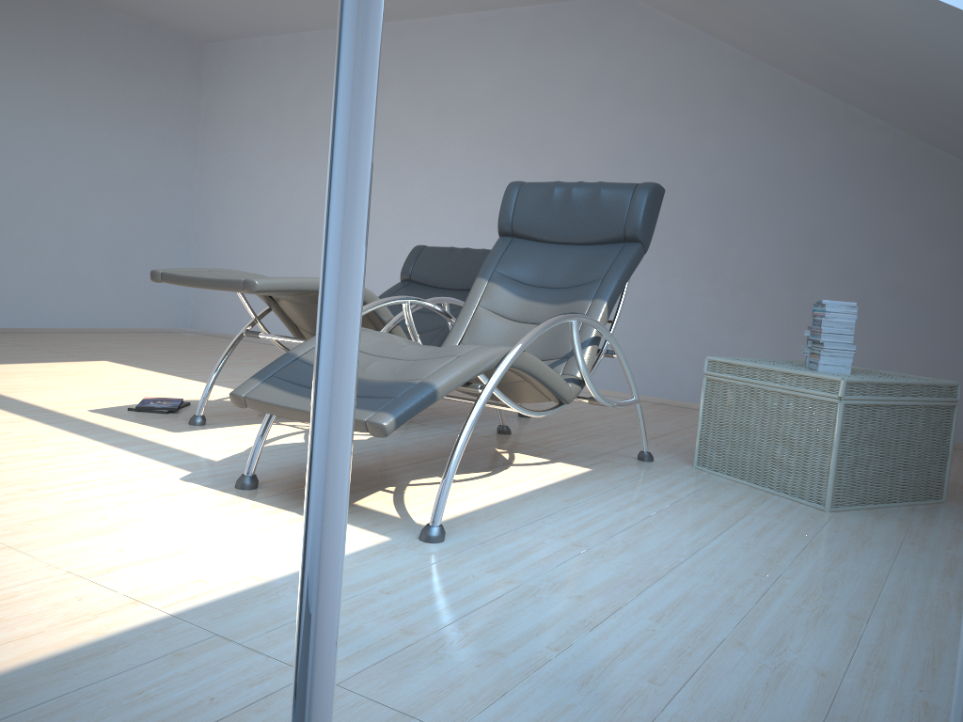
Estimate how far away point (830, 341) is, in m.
3.365
